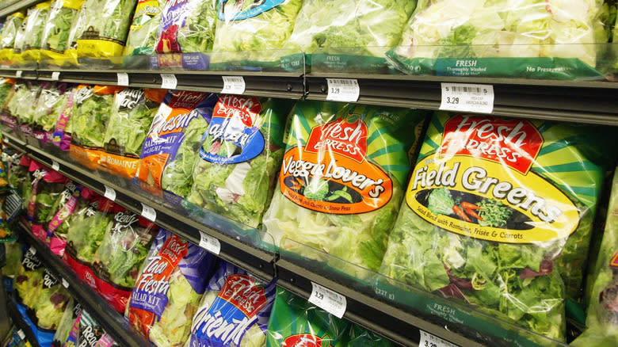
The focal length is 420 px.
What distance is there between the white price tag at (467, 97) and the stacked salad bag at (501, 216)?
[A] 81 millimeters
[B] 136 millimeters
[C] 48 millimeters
[B] 136 millimeters
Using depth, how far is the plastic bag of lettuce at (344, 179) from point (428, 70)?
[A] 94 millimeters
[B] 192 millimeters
[B] 192 millimeters
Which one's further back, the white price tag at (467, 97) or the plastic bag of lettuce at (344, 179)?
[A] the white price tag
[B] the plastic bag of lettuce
[B] the plastic bag of lettuce
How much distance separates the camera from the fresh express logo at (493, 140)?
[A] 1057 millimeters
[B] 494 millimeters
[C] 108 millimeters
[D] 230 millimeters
[B] 494 millimeters
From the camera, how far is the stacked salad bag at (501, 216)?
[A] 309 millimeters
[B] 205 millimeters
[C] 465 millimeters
[C] 465 millimeters
